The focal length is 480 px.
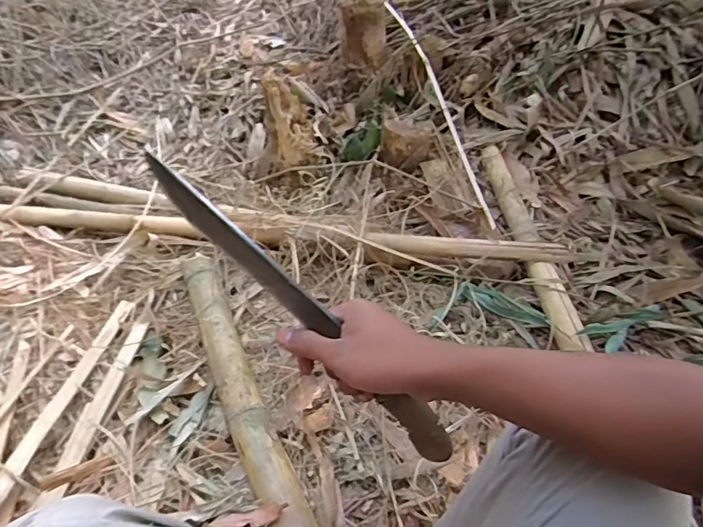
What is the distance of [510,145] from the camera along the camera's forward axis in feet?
3.891

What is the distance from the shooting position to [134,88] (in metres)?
1.584

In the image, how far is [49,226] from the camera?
112.8 cm

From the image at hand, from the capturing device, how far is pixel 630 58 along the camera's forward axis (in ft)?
3.914

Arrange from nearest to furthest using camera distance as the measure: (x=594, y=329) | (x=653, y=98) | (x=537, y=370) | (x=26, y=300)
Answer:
(x=537, y=370) → (x=594, y=329) → (x=26, y=300) → (x=653, y=98)

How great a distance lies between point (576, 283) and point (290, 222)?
22.92 inches

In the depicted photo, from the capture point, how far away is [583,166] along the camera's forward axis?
3.523ft

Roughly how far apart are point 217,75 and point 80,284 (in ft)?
3.189

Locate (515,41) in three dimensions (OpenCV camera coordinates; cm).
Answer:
(46.5, -62.8, 137.5)

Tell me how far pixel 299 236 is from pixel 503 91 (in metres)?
0.693

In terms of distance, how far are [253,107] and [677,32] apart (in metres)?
1.157

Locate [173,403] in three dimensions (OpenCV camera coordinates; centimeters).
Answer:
(-30.1, 23.7, 80.1)

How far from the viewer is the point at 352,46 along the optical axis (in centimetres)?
130.8

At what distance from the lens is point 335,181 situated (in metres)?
1.184

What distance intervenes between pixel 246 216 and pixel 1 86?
3.197 feet

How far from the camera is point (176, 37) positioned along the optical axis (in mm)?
1836

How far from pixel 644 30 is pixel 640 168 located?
0.464 meters

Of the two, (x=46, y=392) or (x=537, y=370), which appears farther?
(x=46, y=392)

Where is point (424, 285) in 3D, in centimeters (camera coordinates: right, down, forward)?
(15.2, 4.7, 98.8)

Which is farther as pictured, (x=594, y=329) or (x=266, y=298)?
(x=266, y=298)

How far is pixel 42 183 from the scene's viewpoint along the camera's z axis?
3.986 feet

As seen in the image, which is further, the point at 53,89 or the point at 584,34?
the point at 53,89

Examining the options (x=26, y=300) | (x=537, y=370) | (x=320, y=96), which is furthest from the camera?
(x=320, y=96)
